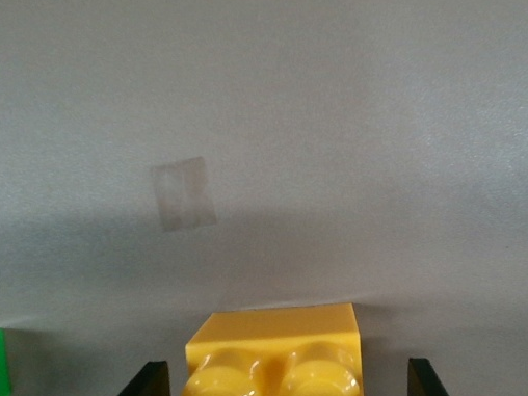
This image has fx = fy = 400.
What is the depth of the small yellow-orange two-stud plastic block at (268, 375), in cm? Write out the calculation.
Real size ≈ 5.8 cm
Edges: (187, 381), (361, 370)
Apparent size = √((361 - 187)² + (381 - 370)²) = 174 px
Distance = focal length · real size / apparent size = 400 · 5.8 / 174 = 13.3 cm
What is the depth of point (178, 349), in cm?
17.6
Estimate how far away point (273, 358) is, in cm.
14.1
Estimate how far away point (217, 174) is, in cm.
17.2
